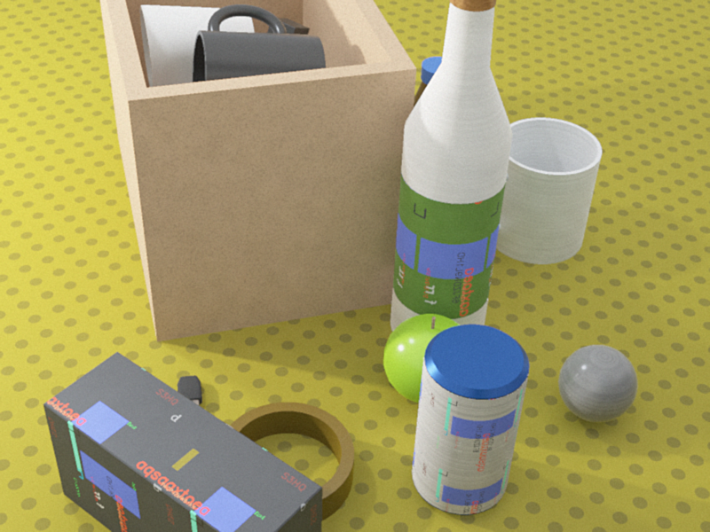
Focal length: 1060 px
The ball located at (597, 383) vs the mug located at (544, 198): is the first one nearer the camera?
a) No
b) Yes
b) Yes
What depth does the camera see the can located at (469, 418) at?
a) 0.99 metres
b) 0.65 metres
b) 0.65 metres
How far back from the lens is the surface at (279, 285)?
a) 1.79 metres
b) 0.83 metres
b) 0.83 metres
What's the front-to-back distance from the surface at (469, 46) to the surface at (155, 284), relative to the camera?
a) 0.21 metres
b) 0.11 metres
b) 0.11 metres
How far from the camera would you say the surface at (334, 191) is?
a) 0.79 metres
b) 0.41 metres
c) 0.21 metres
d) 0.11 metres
a) 0.79 metres
